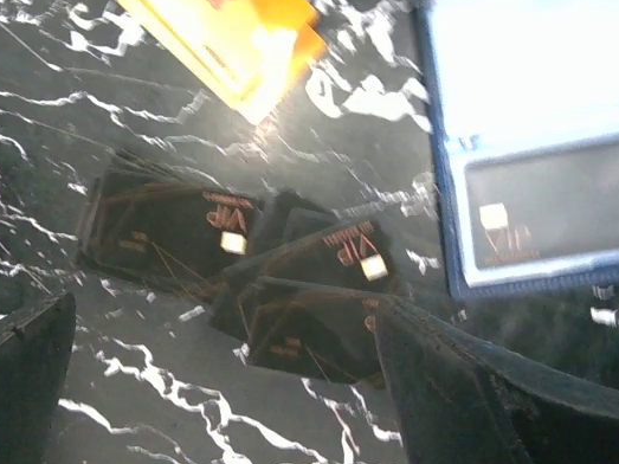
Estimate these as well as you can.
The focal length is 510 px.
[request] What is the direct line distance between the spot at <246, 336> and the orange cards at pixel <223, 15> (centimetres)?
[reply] 16.5 cm
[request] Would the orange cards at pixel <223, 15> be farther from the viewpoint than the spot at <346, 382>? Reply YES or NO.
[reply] NO
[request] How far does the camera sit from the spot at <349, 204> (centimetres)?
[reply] 27.3 cm
